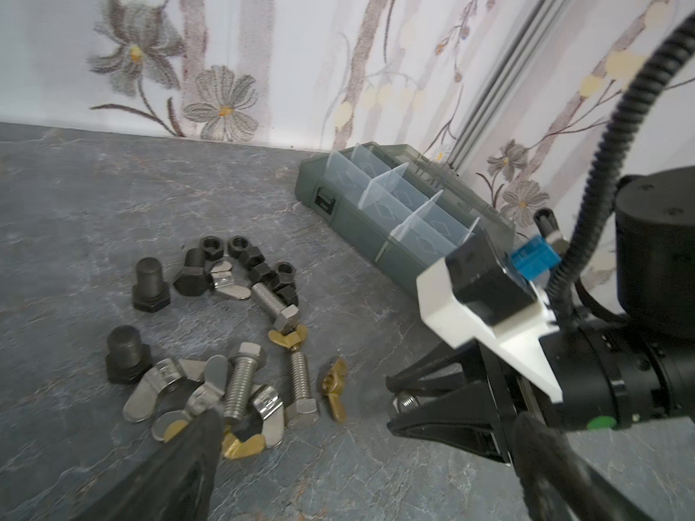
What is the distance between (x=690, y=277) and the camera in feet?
0.380

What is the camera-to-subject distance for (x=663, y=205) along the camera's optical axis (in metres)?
0.125

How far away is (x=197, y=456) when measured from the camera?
3.35 inches

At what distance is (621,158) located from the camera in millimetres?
93

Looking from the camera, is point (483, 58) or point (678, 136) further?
point (483, 58)

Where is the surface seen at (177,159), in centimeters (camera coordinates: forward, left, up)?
(36.8, 20.5, 11.5)

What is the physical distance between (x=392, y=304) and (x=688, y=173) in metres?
0.255

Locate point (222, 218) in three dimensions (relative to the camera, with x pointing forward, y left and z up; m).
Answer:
(0.333, 0.137, 0.044)

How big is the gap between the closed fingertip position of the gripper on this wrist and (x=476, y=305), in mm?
71

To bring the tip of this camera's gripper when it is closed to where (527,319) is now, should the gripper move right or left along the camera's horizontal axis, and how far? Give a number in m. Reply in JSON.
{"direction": "right", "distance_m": 0.076}

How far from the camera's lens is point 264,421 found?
8.11 inches

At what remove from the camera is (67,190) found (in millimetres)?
286

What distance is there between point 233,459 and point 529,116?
2.638 ft

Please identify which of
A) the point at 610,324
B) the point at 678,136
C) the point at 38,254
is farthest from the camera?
the point at 678,136

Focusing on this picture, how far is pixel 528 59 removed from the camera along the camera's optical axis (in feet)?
2.048

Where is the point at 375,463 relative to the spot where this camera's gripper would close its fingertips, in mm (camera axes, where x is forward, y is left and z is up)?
(131, -17, -97)

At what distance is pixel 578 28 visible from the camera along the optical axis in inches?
21.84

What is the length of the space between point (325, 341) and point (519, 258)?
195 mm

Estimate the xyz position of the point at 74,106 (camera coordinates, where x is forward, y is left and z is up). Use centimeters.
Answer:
(36.0, 31.7, 16.8)

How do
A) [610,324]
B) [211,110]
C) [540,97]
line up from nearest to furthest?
[610,324], [211,110], [540,97]

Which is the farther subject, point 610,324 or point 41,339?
point 41,339

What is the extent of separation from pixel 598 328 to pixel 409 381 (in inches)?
4.89

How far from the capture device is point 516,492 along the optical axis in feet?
0.819

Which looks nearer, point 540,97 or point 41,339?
point 41,339

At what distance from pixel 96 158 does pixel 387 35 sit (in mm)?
449

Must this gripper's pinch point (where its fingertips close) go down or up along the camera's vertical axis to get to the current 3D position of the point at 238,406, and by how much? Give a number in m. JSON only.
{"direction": "down", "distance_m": 0.041}

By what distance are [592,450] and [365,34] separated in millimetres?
617
